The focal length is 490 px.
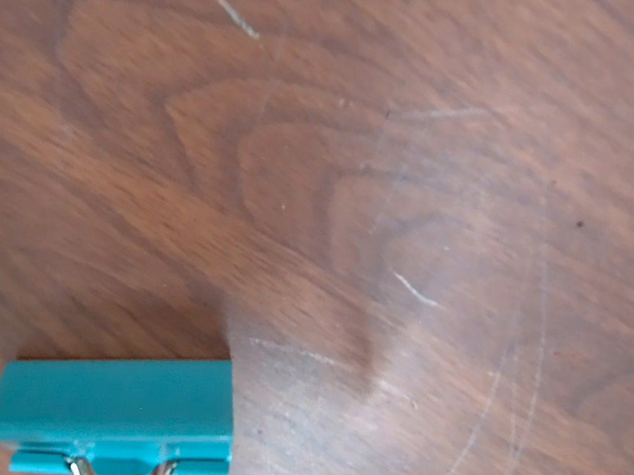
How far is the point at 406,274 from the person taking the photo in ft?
0.364

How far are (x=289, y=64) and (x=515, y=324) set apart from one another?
74 millimetres

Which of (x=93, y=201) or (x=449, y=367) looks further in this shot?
(x=449, y=367)

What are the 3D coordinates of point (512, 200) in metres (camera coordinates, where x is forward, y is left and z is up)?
(0.110, -0.039, 0.007)

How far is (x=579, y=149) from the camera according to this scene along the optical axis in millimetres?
110

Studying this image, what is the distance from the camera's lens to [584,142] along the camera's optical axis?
0.360 ft

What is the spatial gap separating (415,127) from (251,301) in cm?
4.8

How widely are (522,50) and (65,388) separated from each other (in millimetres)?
111

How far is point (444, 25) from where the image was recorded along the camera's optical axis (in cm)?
9.8

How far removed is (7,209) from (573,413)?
5.46 inches

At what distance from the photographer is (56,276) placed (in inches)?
3.87

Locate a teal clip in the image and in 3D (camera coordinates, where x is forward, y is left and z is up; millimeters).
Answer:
(112, 412), at (93, 42, -33)

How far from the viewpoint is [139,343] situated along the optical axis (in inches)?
4.14

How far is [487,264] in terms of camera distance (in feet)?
0.371

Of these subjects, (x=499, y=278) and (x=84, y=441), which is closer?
(x=84, y=441)

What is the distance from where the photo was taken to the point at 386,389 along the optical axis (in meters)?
0.119

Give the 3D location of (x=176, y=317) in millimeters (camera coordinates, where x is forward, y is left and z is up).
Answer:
(105, 32, -17)

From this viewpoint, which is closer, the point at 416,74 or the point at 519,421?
the point at 416,74
